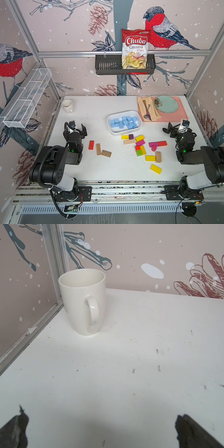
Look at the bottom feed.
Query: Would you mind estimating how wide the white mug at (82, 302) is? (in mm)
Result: I'd put it at 75 mm.
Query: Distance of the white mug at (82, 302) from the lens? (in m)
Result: Depth: 0.260 m.
